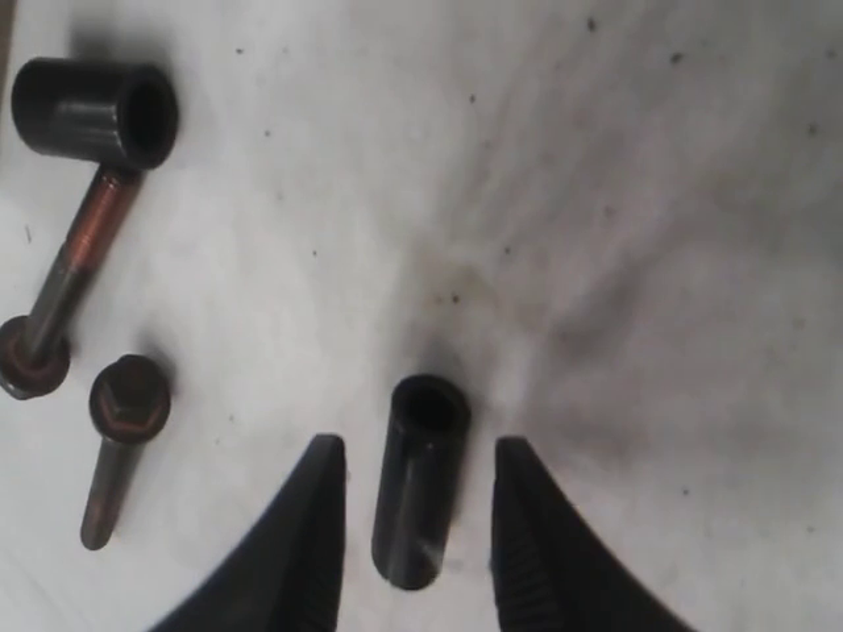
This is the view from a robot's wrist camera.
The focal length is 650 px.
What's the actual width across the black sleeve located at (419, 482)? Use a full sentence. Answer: The span of the black sleeve located at (419, 482) from edge to edge is 1.6 centimeters.
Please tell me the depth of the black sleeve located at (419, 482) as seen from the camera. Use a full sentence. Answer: The black sleeve located at (419, 482) sits 13.4 centimeters from the camera.
